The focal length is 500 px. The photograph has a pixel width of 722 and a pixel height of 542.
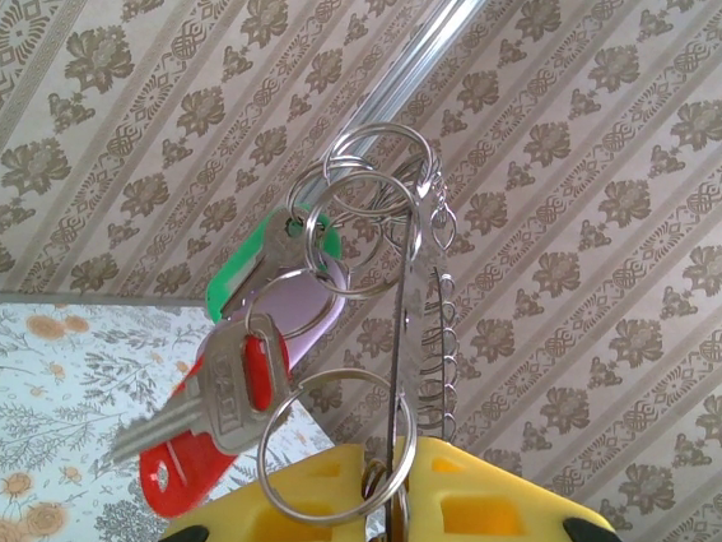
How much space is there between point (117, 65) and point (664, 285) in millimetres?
715

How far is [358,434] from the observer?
832mm

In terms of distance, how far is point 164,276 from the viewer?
80.0cm

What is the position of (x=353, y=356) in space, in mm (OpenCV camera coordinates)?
(-13, 146, 848)

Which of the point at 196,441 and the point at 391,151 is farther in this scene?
the point at 391,151

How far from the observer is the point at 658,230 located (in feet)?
2.19

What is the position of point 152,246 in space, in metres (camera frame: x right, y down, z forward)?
(-0.305, -0.035, 0.734)

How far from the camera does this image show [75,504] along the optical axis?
0.44m

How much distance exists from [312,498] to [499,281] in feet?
2.35

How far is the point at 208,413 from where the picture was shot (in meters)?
0.10

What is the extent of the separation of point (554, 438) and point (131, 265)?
66.3cm

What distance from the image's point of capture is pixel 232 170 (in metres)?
0.74

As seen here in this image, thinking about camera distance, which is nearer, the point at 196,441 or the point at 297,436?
the point at 196,441

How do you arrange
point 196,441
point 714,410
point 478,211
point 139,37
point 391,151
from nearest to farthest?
point 196,441 < point 139,37 < point 714,410 < point 478,211 < point 391,151

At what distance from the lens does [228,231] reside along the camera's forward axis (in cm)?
83.3

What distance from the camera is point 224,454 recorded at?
96 millimetres

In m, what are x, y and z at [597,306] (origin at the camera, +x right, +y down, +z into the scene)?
(0.337, 0.051, 0.692)

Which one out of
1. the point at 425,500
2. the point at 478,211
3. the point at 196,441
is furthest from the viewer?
the point at 478,211

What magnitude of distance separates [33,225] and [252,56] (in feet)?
1.07

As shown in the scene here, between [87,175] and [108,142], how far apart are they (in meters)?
0.05

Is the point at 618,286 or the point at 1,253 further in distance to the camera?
the point at 618,286

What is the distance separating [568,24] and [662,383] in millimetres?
537

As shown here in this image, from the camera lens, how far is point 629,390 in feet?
2.18
